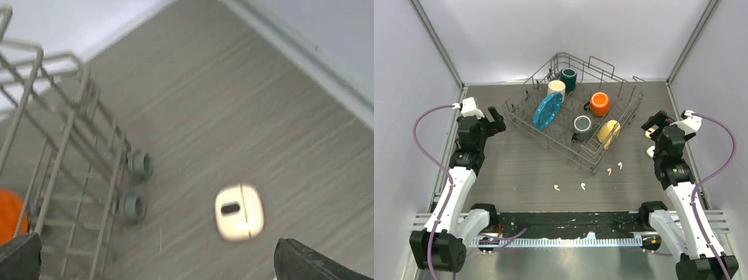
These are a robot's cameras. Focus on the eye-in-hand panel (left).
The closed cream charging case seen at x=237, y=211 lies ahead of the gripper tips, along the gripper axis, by 15 cm.
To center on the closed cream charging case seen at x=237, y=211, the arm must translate right.
